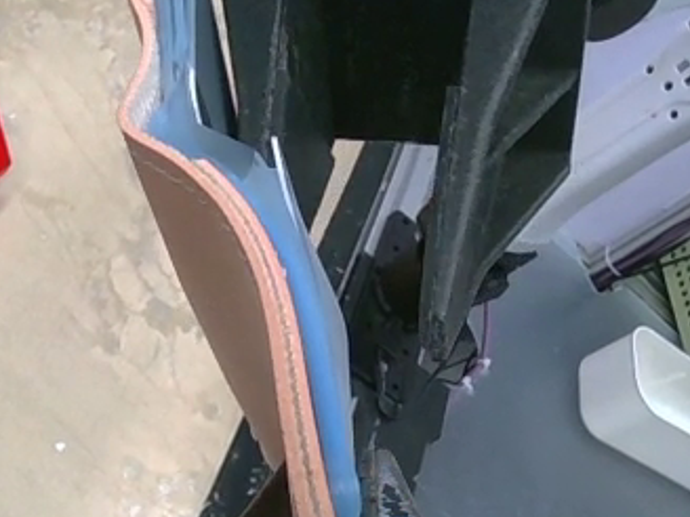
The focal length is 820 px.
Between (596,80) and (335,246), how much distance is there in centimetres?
34.3

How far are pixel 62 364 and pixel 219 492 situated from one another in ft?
0.43

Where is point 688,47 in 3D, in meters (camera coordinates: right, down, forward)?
(0.215, -0.131, 0.510)

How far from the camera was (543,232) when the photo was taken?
60.3 centimetres

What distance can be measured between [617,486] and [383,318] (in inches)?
12.67

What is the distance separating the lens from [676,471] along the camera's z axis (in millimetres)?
837

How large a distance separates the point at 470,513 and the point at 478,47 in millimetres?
566

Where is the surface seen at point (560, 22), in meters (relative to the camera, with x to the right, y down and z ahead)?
(0.047, -0.051, 0.178)

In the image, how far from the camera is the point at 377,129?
0.709 ft

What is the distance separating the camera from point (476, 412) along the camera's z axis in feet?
2.38

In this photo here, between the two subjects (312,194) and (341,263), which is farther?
(341,263)

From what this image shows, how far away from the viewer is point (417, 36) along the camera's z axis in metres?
0.20

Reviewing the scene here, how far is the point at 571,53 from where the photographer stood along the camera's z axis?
183 mm

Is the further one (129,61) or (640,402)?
(640,402)

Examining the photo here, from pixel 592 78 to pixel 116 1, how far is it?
470 millimetres

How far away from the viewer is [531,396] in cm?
78.8

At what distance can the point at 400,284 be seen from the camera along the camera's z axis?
0.70 metres

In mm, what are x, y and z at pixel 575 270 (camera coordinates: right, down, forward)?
(276, 14, 968)

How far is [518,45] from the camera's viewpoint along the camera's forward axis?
0.15 m

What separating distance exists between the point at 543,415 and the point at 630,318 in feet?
0.90

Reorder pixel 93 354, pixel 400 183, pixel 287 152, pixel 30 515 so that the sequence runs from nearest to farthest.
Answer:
pixel 287 152 < pixel 30 515 < pixel 93 354 < pixel 400 183

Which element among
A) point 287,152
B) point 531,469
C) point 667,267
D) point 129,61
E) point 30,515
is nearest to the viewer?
point 287,152

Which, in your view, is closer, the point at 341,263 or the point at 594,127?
the point at 594,127
